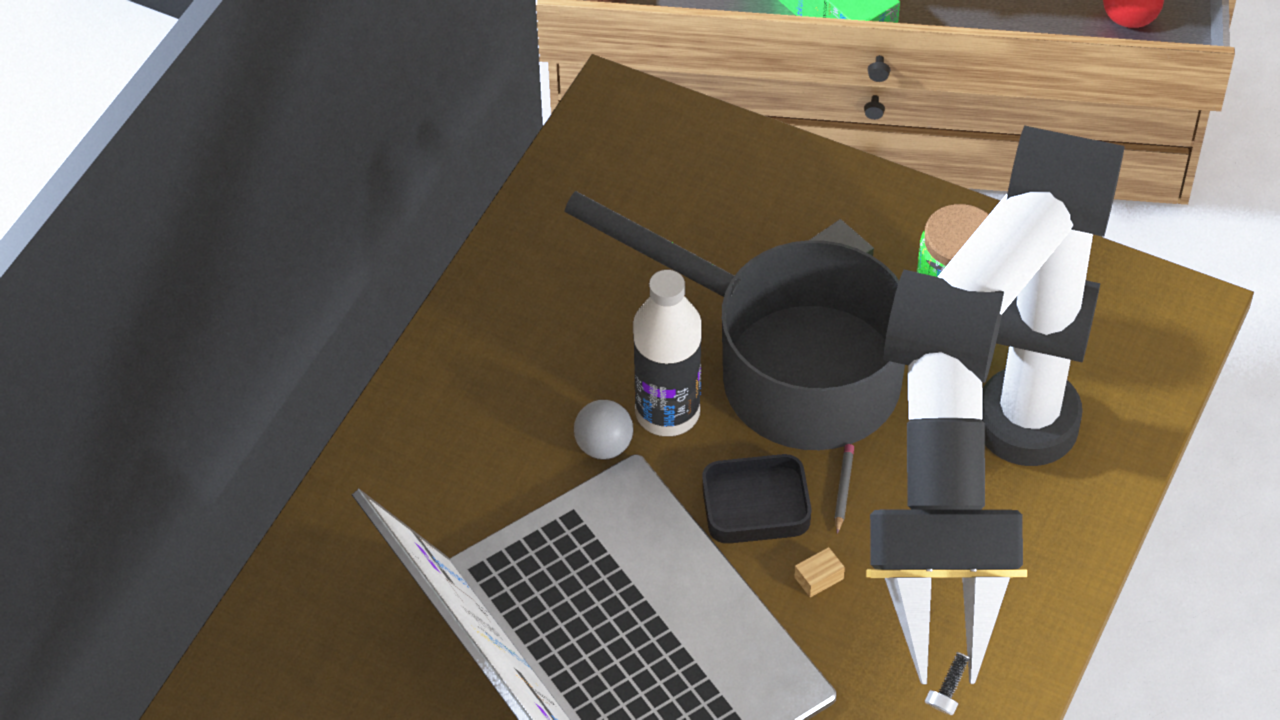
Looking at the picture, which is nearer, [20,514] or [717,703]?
[20,514]

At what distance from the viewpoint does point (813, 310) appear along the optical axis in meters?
2.559

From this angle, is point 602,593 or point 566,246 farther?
point 566,246

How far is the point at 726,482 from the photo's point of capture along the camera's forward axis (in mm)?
2446

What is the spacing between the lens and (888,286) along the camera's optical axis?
97.74 inches

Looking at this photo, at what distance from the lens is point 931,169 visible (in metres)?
3.636

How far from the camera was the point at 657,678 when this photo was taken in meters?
2.317

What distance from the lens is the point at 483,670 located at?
213.0 cm

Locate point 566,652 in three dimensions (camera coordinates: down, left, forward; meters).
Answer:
(0.250, 0.063, 2.332)

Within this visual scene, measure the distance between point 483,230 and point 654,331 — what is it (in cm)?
32.0

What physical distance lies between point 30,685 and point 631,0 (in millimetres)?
1428

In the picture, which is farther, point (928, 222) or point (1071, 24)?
point (1071, 24)

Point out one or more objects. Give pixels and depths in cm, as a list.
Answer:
- block [819, 572]: 237.0 cm
- pot [791, 332]: 254.4 cm

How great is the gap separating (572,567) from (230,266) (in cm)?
39.4

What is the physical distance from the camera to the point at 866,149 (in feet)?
11.869

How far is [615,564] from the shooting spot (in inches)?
93.85

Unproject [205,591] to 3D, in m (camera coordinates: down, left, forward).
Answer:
(0.214, 0.402, 2.523)

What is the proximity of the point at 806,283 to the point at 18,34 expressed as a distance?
172.6cm
